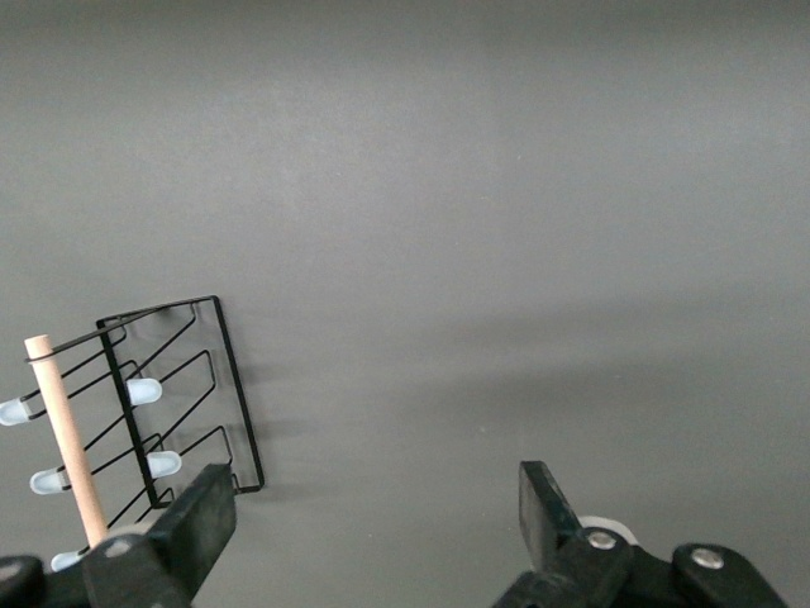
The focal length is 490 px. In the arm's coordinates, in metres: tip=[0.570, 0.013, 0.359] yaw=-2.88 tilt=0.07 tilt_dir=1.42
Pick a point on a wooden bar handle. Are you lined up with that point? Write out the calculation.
Wooden bar handle: pixel (46, 370)
Going straight down, the gripper lands at: (408, 316)
Error right in the picture ~ -0.208 m
Error up in the picture ~ 0.011 m, after correcting for the viewing angle (in raw pixels, the point is below the landing spot)
Picture right, in the arm's axes = (cos(yaw), sin(yaw)) = (cos(-2.88), sin(-2.88)) = (-0.966, -0.259)
Picture up, in the arm's axes = (-sin(yaw), cos(yaw)) = (0.259, -0.966)
Move = error right * picture right + error up * picture up = -0.208 * (-0.966, -0.259) + 0.011 * (0.259, -0.966) = (0.204, 0.043) m
New position = tip + move = (0.570, 0.013) + (0.204, 0.043) = (0.774, 0.056) m
Length of the move = sqrt(0.204**2 + 0.043**2) = 0.208 m
Lined up (within 0.02 m)? 0.208 >= 0.02, so no
